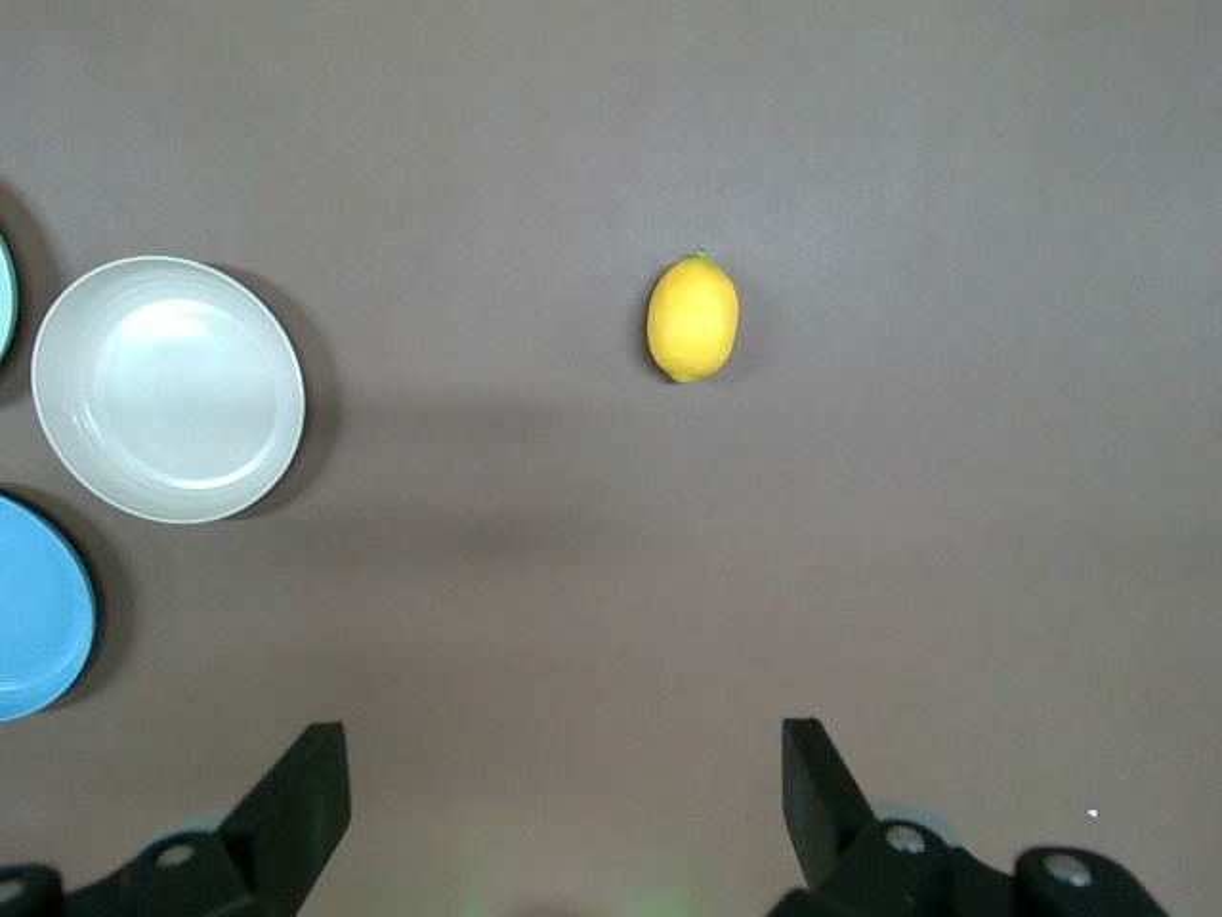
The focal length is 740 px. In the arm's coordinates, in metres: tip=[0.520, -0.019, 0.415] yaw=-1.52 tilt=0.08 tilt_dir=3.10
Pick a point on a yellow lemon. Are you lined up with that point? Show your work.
Yellow lemon: at (692, 319)
Spot straight below the gripper: (600, 434)
Error right in the picture ≈ 0.065 m
Error up in the picture ≈ 0.088 m
Picture right, in the arm's axes = (cos(yaw), sin(yaw)) = (cos(-1.52), sin(-1.52)) = (0.051, -0.999)
Picture up, in the arm's axes = (-sin(yaw), cos(yaw)) = (0.999, 0.051)
Move = error right × picture right + error up × picture up = 0.065 × (0.051, -0.999) + 0.088 × (0.999, 0.051) = (0.091, -0.060) m
Goal = tip + move = (0.520, -0.019) + (0.091, -0.060) = (0.611, -0.079) m
Length of the move = √(0.091² + (-0.060)²) = 0.109 m
Lined up (within 0.02 m)? 0.109 ≥ 0.02, so no
